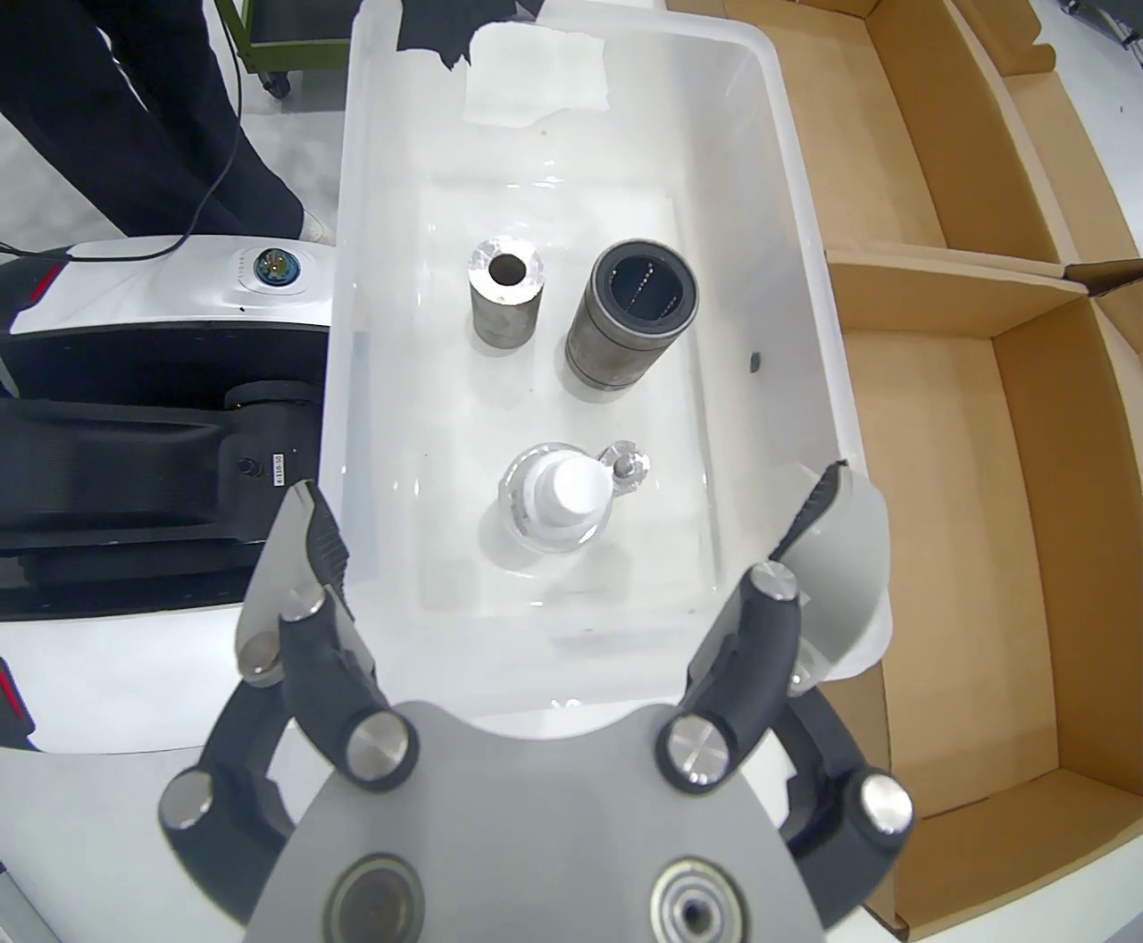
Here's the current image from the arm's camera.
### What would a ruler say the grey metal cylinder at (505, 266) is, lengthwise? Give it in cm. No need to be exact.
around 6 cm

### Could a parallel gripper set to 8 cm close around the grey metal cylinder at (505, 266)? (yes/no)
yes

